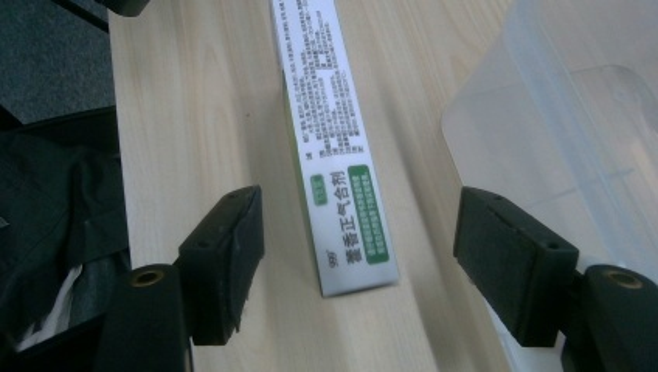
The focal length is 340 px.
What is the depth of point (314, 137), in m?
0.124
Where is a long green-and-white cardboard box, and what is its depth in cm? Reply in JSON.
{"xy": [334, 146], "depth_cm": 12.3}
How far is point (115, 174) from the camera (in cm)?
30.4
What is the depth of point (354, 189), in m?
0.120
